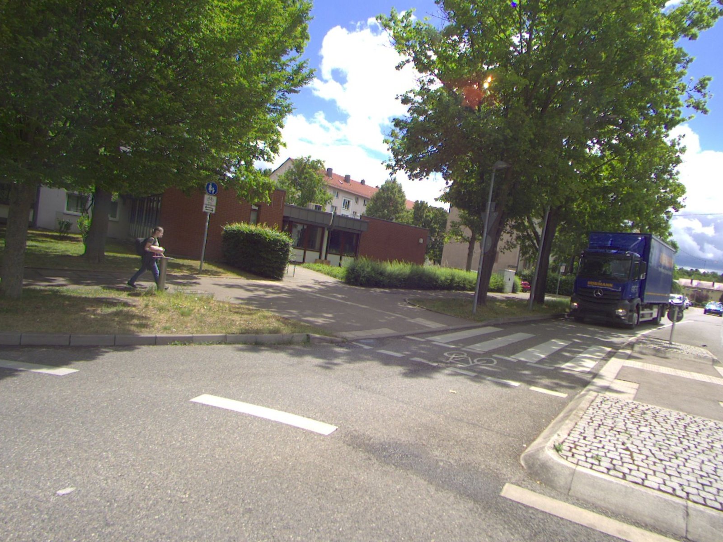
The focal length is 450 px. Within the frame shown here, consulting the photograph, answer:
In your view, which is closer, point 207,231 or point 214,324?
point 214,324

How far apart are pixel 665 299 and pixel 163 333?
80.5 ft

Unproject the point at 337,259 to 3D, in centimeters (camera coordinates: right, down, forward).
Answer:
(-148, -68, 2856)

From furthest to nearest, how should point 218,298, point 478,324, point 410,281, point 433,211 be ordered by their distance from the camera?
point 433,211 → point 410,281 → point 478,324 → point 218,298

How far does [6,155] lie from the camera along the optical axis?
599cm

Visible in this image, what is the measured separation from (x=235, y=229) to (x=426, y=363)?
1354 centimetres

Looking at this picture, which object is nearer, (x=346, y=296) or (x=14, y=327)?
(x=14, y=327)

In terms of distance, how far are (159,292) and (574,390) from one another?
8.55 m

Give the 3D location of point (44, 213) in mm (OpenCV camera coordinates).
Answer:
(-19438, -3354, 28784)

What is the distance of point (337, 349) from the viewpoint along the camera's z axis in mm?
7766

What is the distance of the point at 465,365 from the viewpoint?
25.3 feet

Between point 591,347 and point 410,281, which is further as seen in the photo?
point 410,281

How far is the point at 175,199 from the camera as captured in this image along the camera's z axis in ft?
65.0

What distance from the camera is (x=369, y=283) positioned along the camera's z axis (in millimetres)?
20400

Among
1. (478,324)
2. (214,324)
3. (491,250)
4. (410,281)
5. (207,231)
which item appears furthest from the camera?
(410,281)

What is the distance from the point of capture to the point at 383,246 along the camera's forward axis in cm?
3013

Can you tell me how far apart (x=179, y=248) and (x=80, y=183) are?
13.1m

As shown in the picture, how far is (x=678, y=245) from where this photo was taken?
44.3 meters

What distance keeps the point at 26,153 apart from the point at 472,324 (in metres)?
11.1

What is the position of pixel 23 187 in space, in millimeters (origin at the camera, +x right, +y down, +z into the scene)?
(-5263, -1254, 7343)

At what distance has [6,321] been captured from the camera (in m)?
6.46

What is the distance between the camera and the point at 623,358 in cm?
1001

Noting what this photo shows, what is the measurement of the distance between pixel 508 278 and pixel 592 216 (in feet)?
31.8
